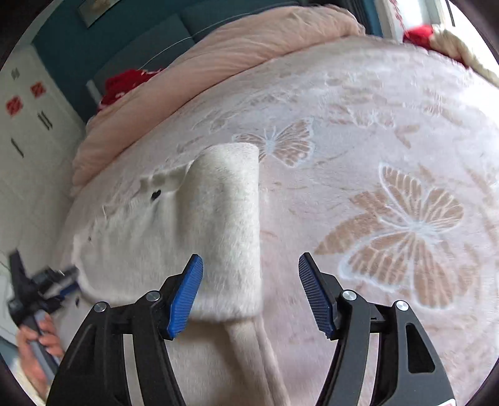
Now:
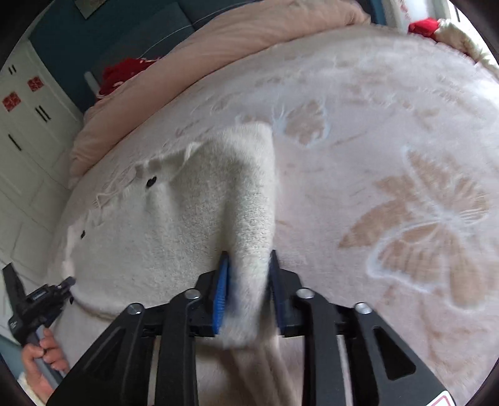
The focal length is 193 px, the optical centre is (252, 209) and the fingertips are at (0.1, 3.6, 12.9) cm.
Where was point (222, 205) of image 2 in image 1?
[216, 217]
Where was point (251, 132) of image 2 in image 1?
[240, 149]
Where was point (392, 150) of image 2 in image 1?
[369, 168]
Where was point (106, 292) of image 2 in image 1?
[116, 288]
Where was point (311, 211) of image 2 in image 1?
[293, 224]
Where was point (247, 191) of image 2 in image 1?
[233, 205]
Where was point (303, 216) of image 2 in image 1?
[287, 227]
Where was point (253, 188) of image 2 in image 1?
[238, 201]
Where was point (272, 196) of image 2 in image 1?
[255, 209]
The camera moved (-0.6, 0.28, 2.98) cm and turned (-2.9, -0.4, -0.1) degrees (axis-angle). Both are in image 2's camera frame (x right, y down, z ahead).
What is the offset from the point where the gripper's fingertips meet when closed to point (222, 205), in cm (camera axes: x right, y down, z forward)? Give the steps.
In image 1: (216, 217)
Lens distortion: small
Corrected for the turn = (216, 217) rotated by (2.9, 0.4, 0.1) degrees = (217, 207)
Shift in x = 217 - 222 = -5 px, too small to triangulate
Depth by eye ≈ 14.6 cm
Right of the camera = (x - centre x) · depth / focal length = (222 - 252) · 14.6 / 193 = -2.3 cm
Down from the camera = (y - centre y) · depth / focal length = (205 - 209) · 14.6 / 193 = -0.3 cm
From the fingertips = (right, down, depth) - fingertips = (-2.3, -0.3, 14.6) - (0.1, 3.6, 12.9) = (-2.4, -3.9, 1.7) cm
Between the fingers? no
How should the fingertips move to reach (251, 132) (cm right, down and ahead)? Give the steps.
In image 1: (240, 149)
Lens distortion: too large to triangulate
Depth by eye ≈ 17.7 cm
Right of the camera ≈ -0.1 cm
Down from the camera ≈ -7.5 cm
From the fingertips = (right, down, depth) - fingertips = (-0.1, -7.5, 17.7) - (0.1, 3.6, 12.9) = (-0.2, -11.1, 4.8) cm
Between the fingers? no
